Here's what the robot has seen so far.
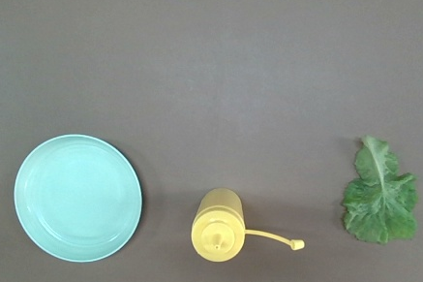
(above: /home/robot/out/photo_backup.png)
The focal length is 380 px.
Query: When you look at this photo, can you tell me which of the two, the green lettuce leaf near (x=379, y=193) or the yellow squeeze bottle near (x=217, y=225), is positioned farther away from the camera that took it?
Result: The green lettuce leaf is deeper.
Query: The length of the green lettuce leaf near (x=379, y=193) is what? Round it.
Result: 16 centimeters end to end.
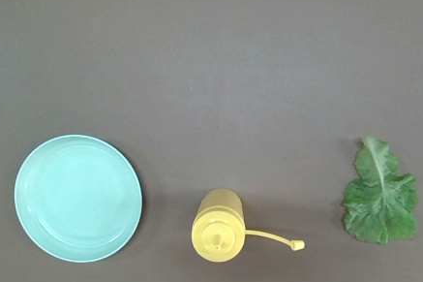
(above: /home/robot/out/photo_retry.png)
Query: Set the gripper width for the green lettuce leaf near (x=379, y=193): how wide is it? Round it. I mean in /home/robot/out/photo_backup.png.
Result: Something like 11 centimeters.
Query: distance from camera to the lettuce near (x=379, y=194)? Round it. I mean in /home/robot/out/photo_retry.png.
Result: 57 centimeters from the camera.
